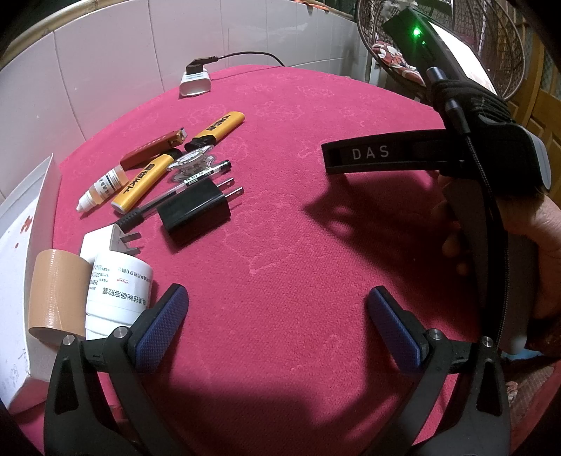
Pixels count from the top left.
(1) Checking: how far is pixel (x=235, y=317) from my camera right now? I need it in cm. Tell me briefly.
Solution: 10.4cm or so.
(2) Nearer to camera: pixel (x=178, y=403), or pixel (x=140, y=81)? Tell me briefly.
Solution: Pixel (x=178, y=403).
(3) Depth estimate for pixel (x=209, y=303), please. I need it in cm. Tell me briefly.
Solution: Close to 10.8cm.
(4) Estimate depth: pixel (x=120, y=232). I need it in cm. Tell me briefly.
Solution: Looks like 11.7cm.
